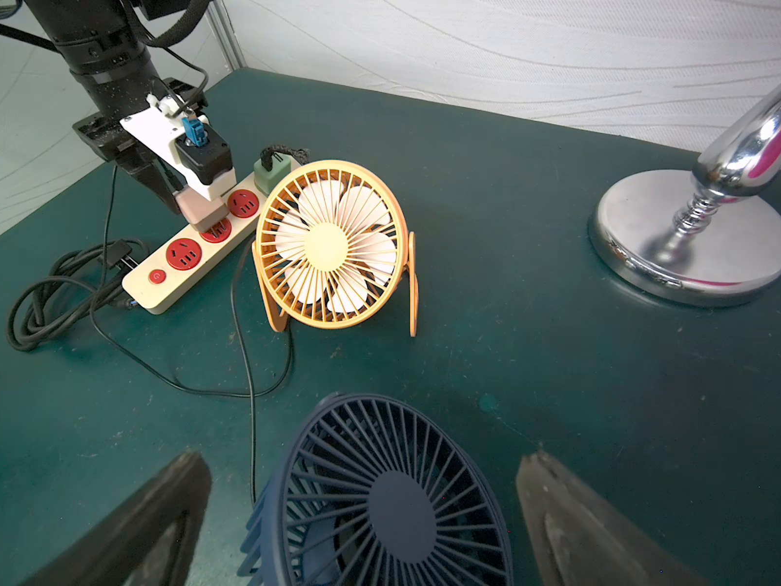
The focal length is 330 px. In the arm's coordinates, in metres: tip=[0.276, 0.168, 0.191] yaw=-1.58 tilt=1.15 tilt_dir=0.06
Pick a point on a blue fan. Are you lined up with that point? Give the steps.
Blue fan: at (384, 506)
Where the gripper would land if it went straight down: (380, 514)
Error right in the picture ≈ 0.002 m
Error up in the picture ≈ 0.004 m
Picture right, in the arm's axes = (cos(yaw), sin(yaw)) = (cos(-1.58), sin(-1.58)) = (-0.009, -1.000)
Picture up, in the arm's axes = (-sin(yaw), cos(yaw)) = (1.000, -0.009)
Move = error right * picture right + error up * picture up = 0.002 * (-0.009, -1.000) + 0.004 * (1.000, -0.009) = (0.004, -0.002) m
Goal = tip + move = (0.276, 0.168) + (0.004, -0.002) = (0.280, 0.166) m
Length of the move = sqrt(0.004^2 + (-0.002)^2) = 0.004 m
Lined up (within 0.02 m)? 0.004 < 0.02, so yes
